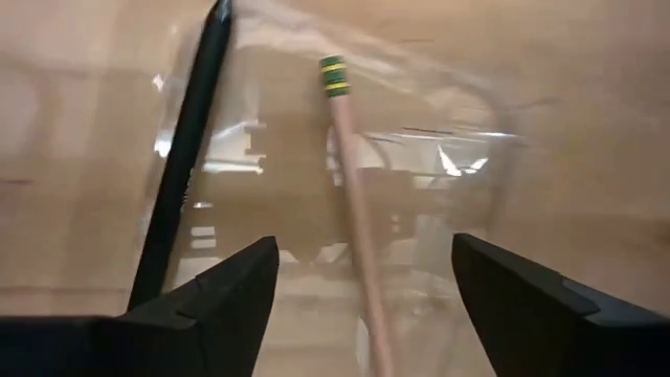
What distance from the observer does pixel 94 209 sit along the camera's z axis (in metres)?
0.135

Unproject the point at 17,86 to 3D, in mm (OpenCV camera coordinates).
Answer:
(-119, -39, 125)

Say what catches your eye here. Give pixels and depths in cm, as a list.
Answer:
- black stick (183, 168): 13.4 cm
- tan pencil (361, 231): 15.0 cm

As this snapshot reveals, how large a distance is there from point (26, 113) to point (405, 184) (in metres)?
0.152

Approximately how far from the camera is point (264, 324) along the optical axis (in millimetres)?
90

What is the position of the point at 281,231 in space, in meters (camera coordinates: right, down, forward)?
(-0.024, 0.018, 0.147)

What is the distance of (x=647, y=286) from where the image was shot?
0.180m

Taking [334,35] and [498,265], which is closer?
[498,265]

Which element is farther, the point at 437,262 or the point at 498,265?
the point at 437,262

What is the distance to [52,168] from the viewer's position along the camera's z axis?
0.130m

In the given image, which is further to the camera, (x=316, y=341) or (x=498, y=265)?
(x=316, y=341)

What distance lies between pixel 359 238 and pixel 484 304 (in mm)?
71

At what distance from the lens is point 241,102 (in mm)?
137

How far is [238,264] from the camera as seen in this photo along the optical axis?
0.263 ft

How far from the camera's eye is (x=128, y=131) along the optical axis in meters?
0.133

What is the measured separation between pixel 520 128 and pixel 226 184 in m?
0.135

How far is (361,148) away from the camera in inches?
5.79

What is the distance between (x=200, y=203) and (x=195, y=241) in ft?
0.053
